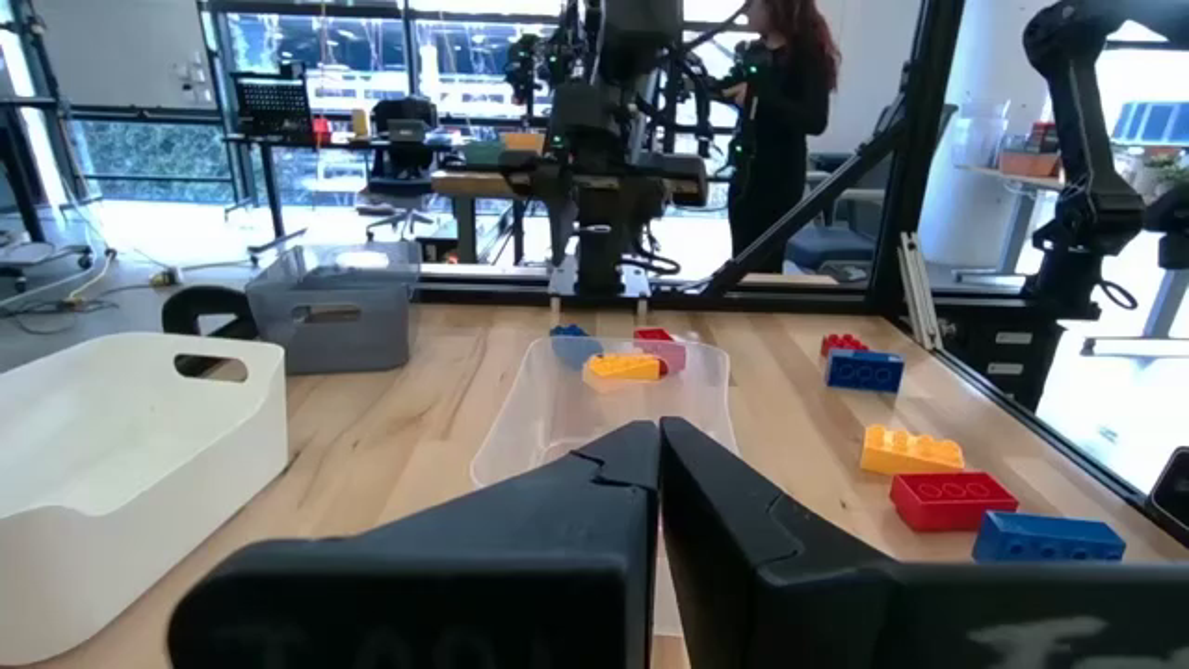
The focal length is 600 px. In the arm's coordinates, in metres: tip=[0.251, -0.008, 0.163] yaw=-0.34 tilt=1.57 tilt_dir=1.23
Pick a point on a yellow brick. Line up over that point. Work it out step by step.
Yellow brick: at (898, 454)
Where the gripper would land: below the picture
Gap right in the picture ≈ 0.209 m
Gap up in the picture ≈ 0.283 m
Picture right, in the arm's axes = (cos(yaw), sin(yaw)) = (cos(-0.34), sin(-0.34)) = (0.943, -0.333)
Picture up, in the arm's axes = (-sin(yaw), cos(yaw)) = (0.333, 0.943)
Move = gap right · picture right + gap up · picture up = 0.209 · (0.943, -0.333) + 0.283 · (0.333, 0.943) = (0.291, 0.197) m
Target = tip + move = (0.251, -0.008) + (0.291, 0.197) = (0.542, 0.189) m
Length of the move = √(0.291² + 0.197²) = 0.351 m
Lined up before the move (within 0.02 m)? 0.351 ≥ 0.02, so no
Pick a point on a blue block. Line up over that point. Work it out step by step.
Blue block: at (1022, 537)
Where the gripper would land: below the picture
Gap right in the picture ≈ 0.232 m
Gap up in the picture ≈ 0.182 m
Picture right, in the arm's axes = (cos(yaw), sin(yaw)) = (cos(-0.34), sin(-0.34)) = (0.943, -0.333)
Picture up, in the arm's axes = (-sin(yaw), cos(yaw)) = (0.333, 0.943)
Move = gap right · picture right + gap up · picture up = 0.232 · (0.943, -0.333) + 0.182 · (0.333, 0.943) = (0.279, 0.094) m
Target = tip + move = (0.251, -0.008) + (0.279, 0.094) = (0.530, 0.086) m
Length of the move = √(0.279² + 0.094²) = 0.294 m
Lined up before the move (within 0.02 m)? 0.294 ≥ 0.02, so no
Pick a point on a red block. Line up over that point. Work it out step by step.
Red block: at (942, 500)
Where the gripper would land: below the picture
Gap right in the picture ≈ 0.209 m
Gap up in the picture ≈ 0.224 m
Picture right, in the arm's axes = (cos(yaw), sin(yaw)) = (cos(-0.34), sin(-0.34)) = (0.943, -0.333)
Picture up, in the arm's axes = (-sin(yaw), cos(yaw)) = (0.333, 0.943)
Move = gap right · picture right + gap up · picture up = 0.209 · (0.943, -0.333) + 0.224 · (0.333, 0.943) = (0.272, 0.142) m
Target = tip + move = (0.251, -0.008) + (0.272, 0.142) = (0.523, 0.134) m
Length of the move = √(0.272² + 0.142²) = 0.307 m
Lined up before the move (within 0.02 m)? 0.307 ≥ 0.02, so no
